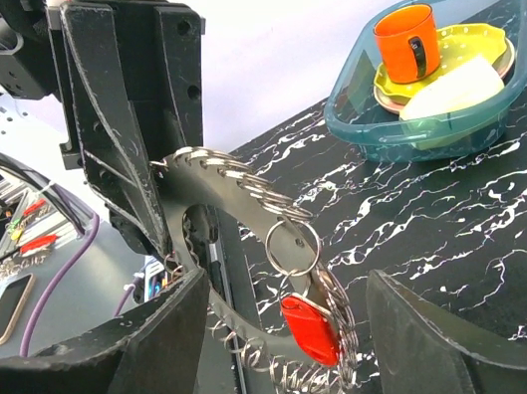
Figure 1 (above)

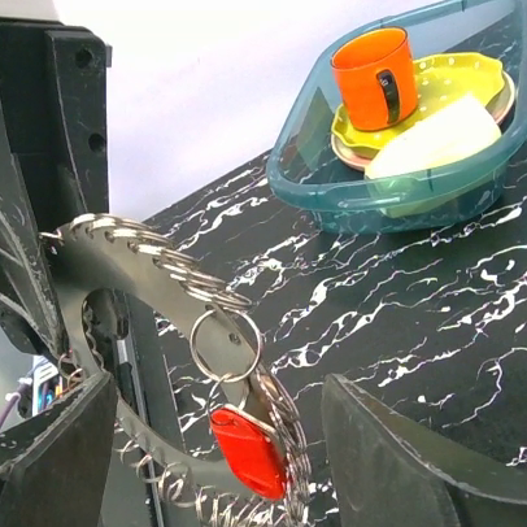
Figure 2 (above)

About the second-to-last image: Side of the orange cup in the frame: right.
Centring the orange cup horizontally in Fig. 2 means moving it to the left.
